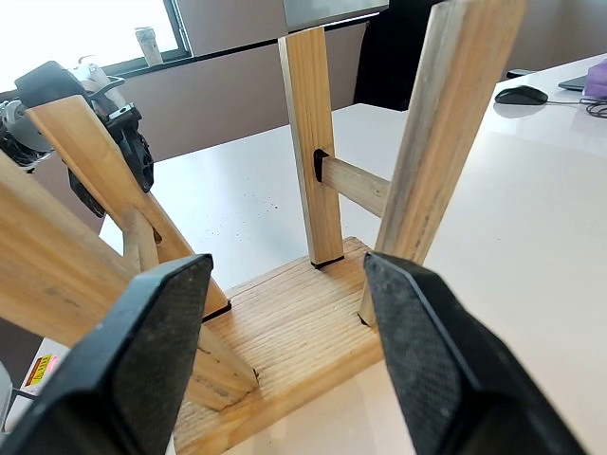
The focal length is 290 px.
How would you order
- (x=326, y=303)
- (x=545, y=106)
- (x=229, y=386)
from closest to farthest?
(x=229, y=386) → (x=326, y=303) → (x=545, y=106)

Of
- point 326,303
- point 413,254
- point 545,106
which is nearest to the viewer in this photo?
point 413,254

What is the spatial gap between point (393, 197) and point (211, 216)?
42.3cm

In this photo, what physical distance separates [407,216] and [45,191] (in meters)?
0.142

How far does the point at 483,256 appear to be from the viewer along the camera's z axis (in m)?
0.310

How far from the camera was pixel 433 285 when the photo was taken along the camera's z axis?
2.71 inches

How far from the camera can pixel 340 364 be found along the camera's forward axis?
221mm

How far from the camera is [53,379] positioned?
51 millimetres

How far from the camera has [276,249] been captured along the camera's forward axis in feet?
1.280

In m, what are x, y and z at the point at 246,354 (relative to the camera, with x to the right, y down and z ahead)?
(-0.044, 0.092, 0.239)

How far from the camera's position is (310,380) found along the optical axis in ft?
0.701

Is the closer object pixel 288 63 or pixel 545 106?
pixel 288 63

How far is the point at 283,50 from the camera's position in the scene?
7.69 inches

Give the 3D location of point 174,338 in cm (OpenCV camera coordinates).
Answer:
(-3.2, 2.4, 7.3)

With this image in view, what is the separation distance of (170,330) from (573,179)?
0.525 meters

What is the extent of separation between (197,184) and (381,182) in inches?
21.72

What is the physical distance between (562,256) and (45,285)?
0.401 meters

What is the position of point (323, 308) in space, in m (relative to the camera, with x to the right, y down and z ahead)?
(0.022, 0.059, 0.260)

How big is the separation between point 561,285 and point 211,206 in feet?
1.642

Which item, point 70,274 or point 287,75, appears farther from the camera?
point 287,75

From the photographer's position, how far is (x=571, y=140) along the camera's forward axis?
1.562 ft

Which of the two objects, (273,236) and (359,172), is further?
(273,236)

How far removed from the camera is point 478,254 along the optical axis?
0.314m
